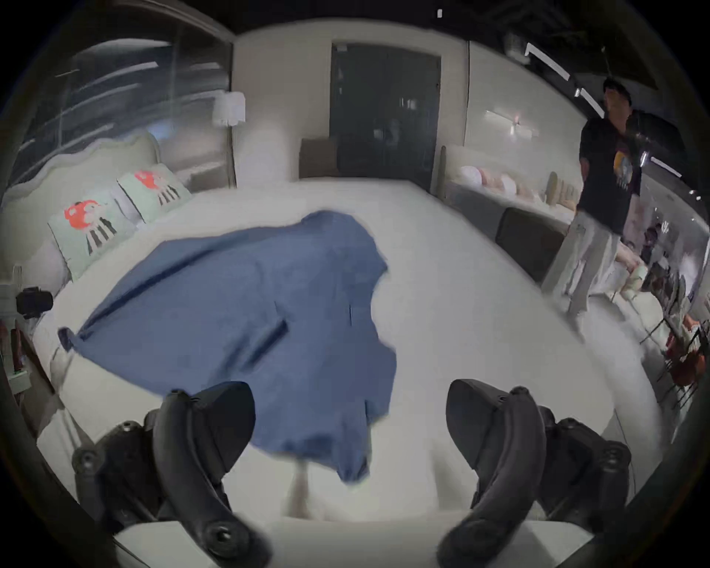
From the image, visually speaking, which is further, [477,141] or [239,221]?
[477,141]

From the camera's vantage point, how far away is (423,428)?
166 millimetres

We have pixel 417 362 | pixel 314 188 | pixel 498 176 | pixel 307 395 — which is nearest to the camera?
pixel 307 395

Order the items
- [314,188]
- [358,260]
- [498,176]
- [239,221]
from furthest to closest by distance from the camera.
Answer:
[498,176] > [314,188] > [239,221] > [358,260]

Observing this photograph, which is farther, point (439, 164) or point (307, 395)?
point (439, 164)

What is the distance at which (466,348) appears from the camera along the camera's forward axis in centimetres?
24.2

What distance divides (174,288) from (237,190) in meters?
1.085

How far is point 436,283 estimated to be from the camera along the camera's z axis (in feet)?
1.177

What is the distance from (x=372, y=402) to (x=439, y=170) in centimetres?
319.6

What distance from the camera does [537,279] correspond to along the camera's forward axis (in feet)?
3.499

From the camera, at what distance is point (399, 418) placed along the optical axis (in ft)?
0.576

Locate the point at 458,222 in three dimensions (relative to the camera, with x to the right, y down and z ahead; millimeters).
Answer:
(365, -221, 667)

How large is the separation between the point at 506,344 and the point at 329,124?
116.90 inches

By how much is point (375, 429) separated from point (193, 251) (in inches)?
19.68

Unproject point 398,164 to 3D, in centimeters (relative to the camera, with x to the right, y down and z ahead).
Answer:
(60.3, -166.7, 256.0)

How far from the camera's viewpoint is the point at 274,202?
0.790 meters

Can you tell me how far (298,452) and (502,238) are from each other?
189.3cm

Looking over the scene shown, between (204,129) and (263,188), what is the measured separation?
5.447ft

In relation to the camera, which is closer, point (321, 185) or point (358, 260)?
point (358, 260)

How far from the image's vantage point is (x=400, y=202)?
0.826 metres

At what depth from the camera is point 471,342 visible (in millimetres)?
250

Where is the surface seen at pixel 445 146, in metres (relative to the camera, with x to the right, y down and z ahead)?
(1.228, -1.888, 2.285)

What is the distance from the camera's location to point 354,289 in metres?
0.325
